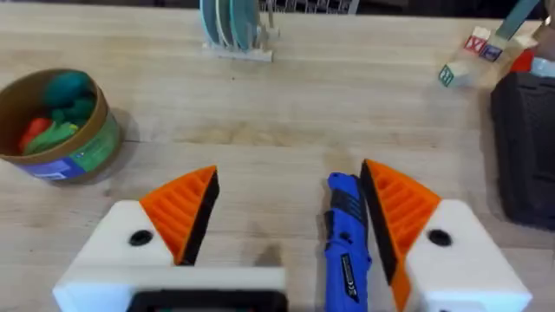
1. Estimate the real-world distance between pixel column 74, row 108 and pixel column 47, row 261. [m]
0.198 m
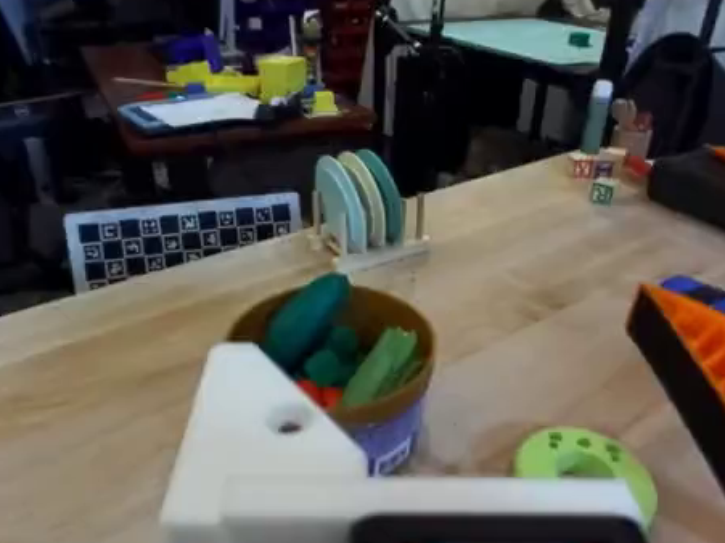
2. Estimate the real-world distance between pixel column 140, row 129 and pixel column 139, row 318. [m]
0.974 m
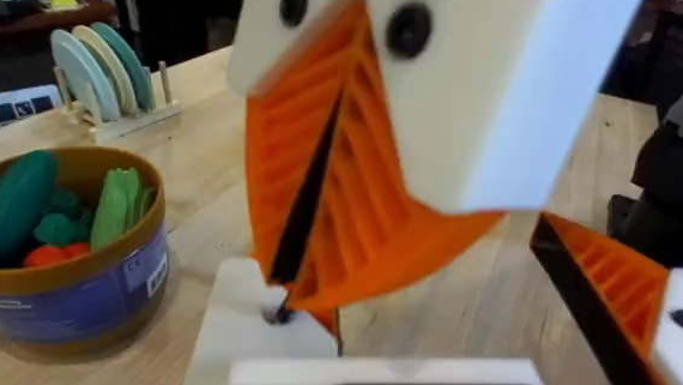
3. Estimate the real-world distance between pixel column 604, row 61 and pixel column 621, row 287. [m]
0.054 m
